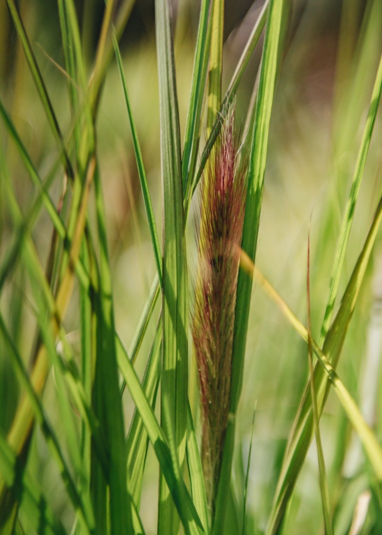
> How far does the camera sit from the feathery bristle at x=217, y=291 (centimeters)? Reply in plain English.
The camera depth at the feathery bristle at x=217, y=291 is 15.1cm.
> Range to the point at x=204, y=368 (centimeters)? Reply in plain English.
The point at x=204, y=368 appears at a camera distance of 15.7cm.
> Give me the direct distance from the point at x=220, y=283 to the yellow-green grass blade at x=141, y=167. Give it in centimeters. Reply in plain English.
The Euclidean distance from the point at x=220, y=283 to the yellow-green grass blade at x=141, y=167 measures 4.6cm.
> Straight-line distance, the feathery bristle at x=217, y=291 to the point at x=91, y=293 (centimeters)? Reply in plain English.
The distance from the feathery bristle at x=217, y=291 to the point at x=91, y=293 is 3.9cm.
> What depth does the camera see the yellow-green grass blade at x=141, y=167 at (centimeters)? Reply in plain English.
The estimated depth of the yellow-green grass blade at x=141, y=167 from the camera is 15.9cm.
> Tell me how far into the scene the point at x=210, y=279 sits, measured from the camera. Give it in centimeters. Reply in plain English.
The camera depth at the point at x=210, y=279 is 15.2cm.
